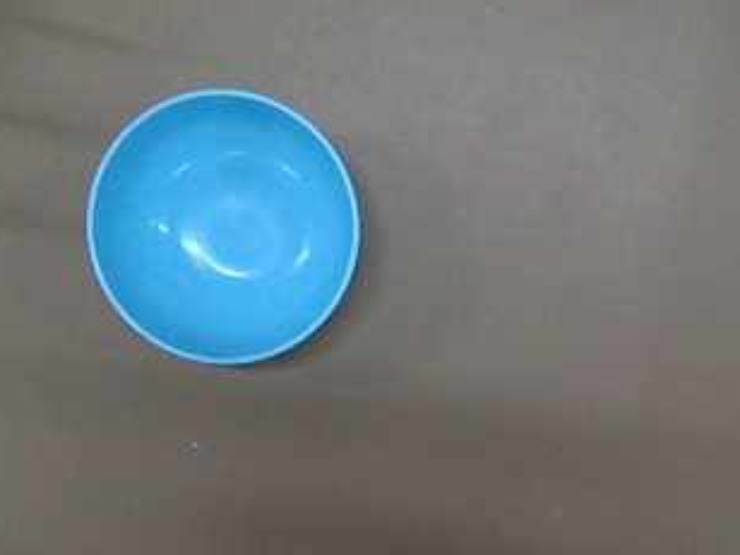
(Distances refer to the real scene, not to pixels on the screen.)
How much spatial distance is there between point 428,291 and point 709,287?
0.155m

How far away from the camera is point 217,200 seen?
50.4 centimetres

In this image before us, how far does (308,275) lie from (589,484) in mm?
195

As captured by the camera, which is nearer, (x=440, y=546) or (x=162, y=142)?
(x=162, y=142)

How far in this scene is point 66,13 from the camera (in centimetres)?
52.1

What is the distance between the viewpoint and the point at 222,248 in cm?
50.8

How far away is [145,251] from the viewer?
1.619ft

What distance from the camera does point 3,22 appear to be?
0.523 m

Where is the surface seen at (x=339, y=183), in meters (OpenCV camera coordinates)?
(-0.015, -0.046, 0.471)

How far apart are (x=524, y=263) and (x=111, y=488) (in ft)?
0.873

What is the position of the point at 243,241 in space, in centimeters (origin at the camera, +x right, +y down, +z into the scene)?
(-6.8, -1.9, 50.8)

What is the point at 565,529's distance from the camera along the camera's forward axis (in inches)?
20.24

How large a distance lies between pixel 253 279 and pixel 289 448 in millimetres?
97

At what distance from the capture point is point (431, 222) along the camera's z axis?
512 mm

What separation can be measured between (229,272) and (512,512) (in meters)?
0.207

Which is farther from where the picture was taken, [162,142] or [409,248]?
[409,248]

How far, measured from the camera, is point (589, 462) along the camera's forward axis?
1.678 ft

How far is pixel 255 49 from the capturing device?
0.515 m

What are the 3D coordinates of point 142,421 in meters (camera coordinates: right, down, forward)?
(-0.128, 0.082, 0.528)

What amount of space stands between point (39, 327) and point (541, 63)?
1.028 ft

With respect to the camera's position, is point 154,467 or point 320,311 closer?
point 320,311
